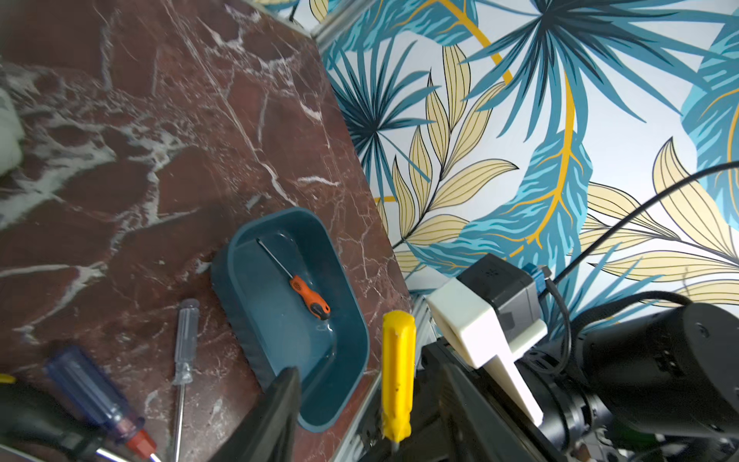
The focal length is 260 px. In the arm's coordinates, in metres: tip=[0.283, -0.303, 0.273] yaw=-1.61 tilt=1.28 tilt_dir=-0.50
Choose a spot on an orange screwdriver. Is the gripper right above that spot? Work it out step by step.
Orange screwdriver: pixel (316, 305)
Going straight down, the gripper lands at: (369, 376)
Error right in the image ≈ 0.187 m (measured in the arm's xy plane; from this camera angle, the point appears left of the landing spot)
Error up in the image ≈ 0.110 m
Image right, in the arm's axes = (cos(yaw), sin(yaw)) = (cos(-1.61), sin(-1.61)) = (-0.039, -0.999)
Image up, in the arm's axes = (-sin(yaw), cos(yaw)) = (0.999, -0.039)
Move = error right × image right + error up × image up = 0.187 × (-0.039, -0.999) + 0.110 × (0.999, -0.039) = (0.103, -0.191) m
New position = tip + move = (0.283, -0.303) + (0.103, -0.191) = (0.386, -0.494) m
Length of the move = √(0.103² + (-0.191)²) = 0.217 m
Lined up (within 0.02 m)? 0.217 ≥ 0.02, so no
